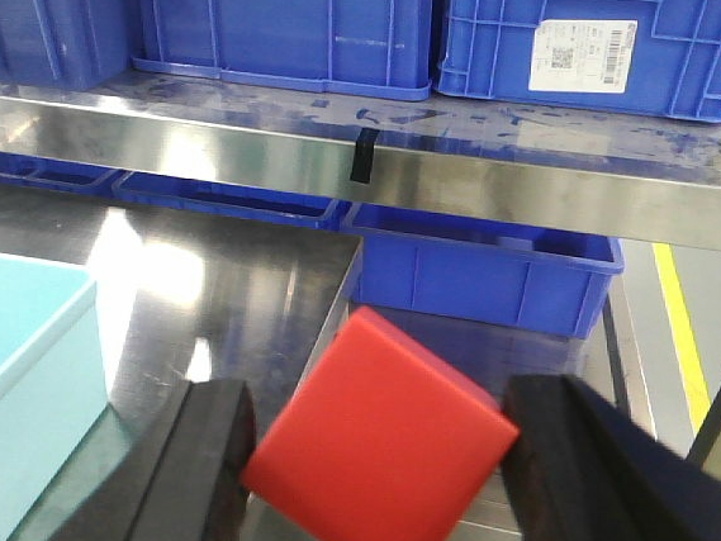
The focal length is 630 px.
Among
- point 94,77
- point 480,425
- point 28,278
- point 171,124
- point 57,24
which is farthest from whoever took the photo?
point 94,77

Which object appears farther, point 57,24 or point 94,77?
point 94,77

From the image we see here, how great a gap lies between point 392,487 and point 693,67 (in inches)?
25.75

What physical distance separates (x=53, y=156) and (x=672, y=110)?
2.048ft

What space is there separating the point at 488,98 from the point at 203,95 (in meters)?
0.307

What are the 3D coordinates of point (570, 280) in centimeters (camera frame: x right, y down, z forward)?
(34.3, 1.6, 101.6)

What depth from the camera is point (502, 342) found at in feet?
3.577

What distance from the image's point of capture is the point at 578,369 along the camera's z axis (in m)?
1.032

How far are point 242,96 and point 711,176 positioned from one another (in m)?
0.455

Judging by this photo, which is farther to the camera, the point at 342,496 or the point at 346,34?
the point at 346,34

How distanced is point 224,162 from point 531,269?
617 millimetres

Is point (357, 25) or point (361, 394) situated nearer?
point (361, 394)

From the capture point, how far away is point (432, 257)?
42.36 inches

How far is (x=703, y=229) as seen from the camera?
50.4 cm

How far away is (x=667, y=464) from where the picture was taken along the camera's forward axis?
3.21 inches

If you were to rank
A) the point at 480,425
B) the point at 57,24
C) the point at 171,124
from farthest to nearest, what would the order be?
the point at 57,24 → the point at 171,124 → the point at 480,425

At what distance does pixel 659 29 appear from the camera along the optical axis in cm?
60.9

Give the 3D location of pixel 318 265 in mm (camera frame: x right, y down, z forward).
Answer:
(-38, -5, 564)

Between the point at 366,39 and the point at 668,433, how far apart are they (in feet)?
3.754

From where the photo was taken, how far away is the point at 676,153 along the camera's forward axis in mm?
576

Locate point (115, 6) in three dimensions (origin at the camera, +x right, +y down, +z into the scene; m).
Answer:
(-0.264, -0.286, 0.677)

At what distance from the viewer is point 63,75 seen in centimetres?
65.1

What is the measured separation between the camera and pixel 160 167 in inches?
23.34
